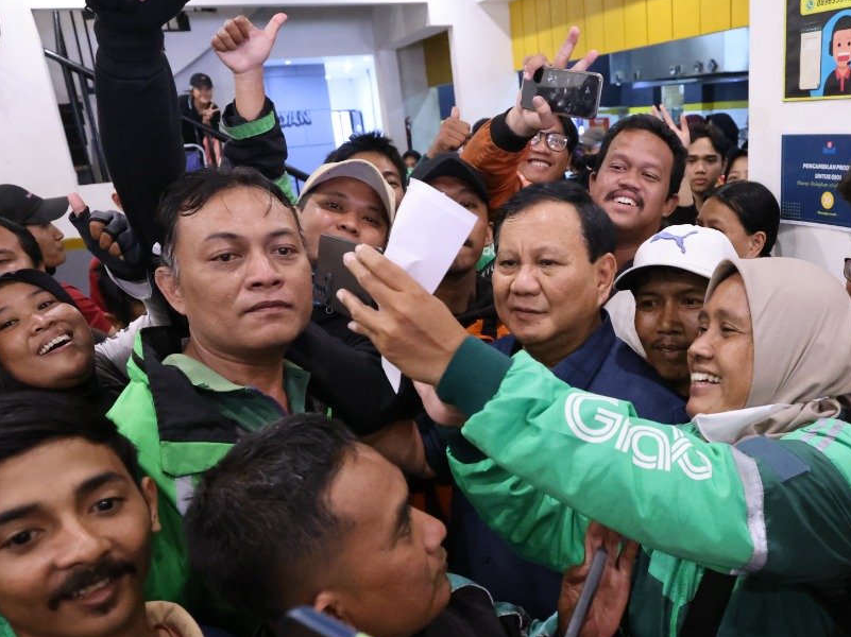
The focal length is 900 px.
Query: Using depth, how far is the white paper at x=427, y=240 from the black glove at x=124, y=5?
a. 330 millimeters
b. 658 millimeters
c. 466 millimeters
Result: b
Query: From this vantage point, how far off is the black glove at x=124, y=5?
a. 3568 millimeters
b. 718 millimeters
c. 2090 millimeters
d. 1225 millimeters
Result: d
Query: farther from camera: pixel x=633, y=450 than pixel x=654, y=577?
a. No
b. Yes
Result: a
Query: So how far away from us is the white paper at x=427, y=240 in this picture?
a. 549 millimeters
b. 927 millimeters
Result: b
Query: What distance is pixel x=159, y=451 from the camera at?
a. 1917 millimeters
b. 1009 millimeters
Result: b
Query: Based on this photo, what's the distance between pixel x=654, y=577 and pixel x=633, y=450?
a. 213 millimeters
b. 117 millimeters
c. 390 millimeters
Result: a
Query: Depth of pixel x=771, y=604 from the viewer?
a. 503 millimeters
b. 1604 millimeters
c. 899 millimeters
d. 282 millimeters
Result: c
